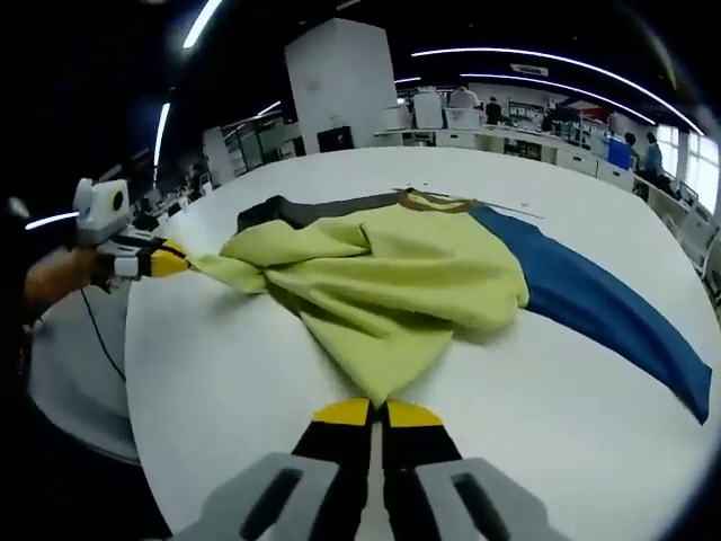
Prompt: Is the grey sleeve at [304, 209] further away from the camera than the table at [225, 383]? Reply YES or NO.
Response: YES

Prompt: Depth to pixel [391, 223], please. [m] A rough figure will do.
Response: 0.30 metres

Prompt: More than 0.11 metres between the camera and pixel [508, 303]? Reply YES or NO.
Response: YES

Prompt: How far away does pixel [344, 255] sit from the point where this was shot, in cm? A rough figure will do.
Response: 26 centimetres

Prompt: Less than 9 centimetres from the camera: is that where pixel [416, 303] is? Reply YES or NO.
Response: NO

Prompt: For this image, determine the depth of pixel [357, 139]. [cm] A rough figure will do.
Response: 240 centimetres

